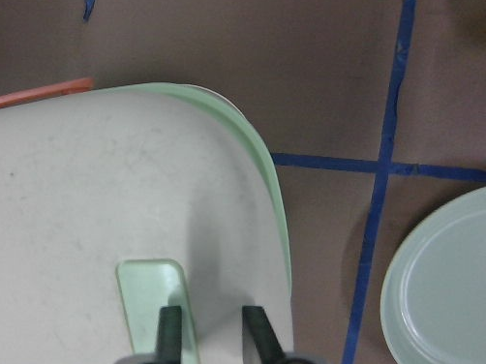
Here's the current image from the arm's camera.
How far forward, along the gripper's axis, is the green button at (146, 298) from the tips of the jaws?
0.021 m
how do i move the hand so it points straight at the green button at (146, 298), left/right and up/down
Left 0.025 m, up 0.006 m
